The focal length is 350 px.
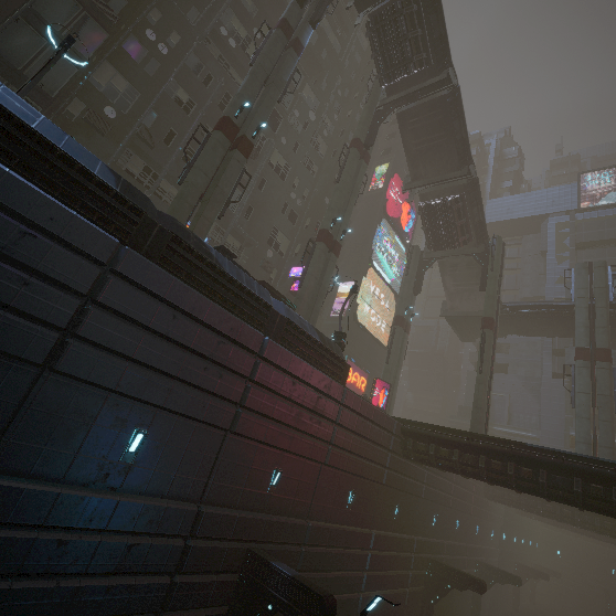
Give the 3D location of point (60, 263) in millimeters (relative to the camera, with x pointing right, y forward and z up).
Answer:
(-5998, 8533, 1093)

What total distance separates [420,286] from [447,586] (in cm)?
2280

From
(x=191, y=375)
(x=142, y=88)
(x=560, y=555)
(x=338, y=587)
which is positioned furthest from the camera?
(x=560, y=555)

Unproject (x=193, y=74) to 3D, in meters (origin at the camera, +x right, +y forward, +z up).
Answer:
(-7.90, 23.91, 16.16)

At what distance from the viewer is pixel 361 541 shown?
18453 mm

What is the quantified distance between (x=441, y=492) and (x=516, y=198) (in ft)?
163

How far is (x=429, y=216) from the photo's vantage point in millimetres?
31637

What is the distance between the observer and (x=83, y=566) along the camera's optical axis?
8915 mm

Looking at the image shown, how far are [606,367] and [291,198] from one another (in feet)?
91.4

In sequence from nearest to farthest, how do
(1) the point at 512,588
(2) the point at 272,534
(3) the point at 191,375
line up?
(3) the point at 191,375
(2) the point at 272,534
(1) the point at 512,588

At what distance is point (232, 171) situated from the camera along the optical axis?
17840mm

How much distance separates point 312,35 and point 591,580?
271 feet

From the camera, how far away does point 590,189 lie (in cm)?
5032

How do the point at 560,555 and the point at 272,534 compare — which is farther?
the point at 560,555

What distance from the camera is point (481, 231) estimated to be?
30.9 metres

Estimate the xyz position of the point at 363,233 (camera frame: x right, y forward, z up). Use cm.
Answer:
(650, 4100, 876)

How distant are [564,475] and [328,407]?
11.7 meters

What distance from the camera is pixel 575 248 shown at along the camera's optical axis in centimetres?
4567

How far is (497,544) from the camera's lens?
39.6 metres

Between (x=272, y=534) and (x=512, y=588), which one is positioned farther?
(x=512, y=588)

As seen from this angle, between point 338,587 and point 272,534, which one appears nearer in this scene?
point 272,534

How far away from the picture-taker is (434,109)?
89.4 ft

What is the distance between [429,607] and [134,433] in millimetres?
24470
